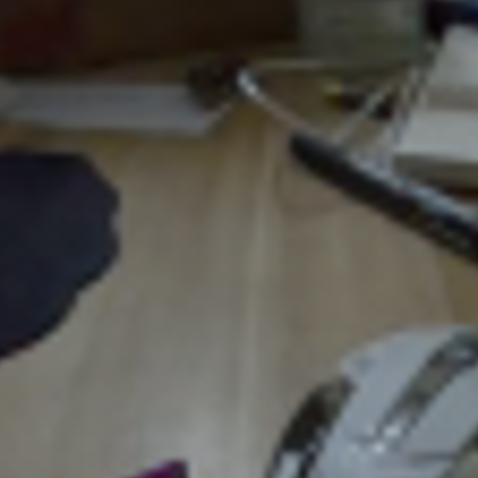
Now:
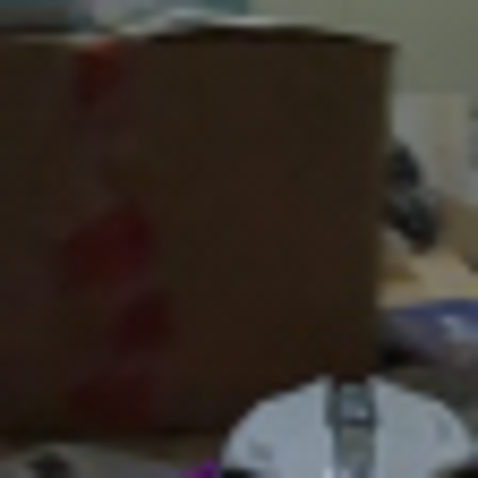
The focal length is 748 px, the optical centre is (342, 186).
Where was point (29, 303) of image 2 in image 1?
out of view
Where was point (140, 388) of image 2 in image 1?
[70, 22]
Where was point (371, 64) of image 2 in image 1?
out of view
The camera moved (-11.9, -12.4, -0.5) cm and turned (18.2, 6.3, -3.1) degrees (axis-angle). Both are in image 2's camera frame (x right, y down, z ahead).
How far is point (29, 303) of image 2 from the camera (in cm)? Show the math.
Same point in image 1: out of view, so can't triangulate
Depth by eye ≈ 52.2 cm
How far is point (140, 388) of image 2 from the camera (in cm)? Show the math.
Same point in image 1: (70, 22)
Lens distortion: too large to triangulate
Depth by eye ≈ 55.4 cm
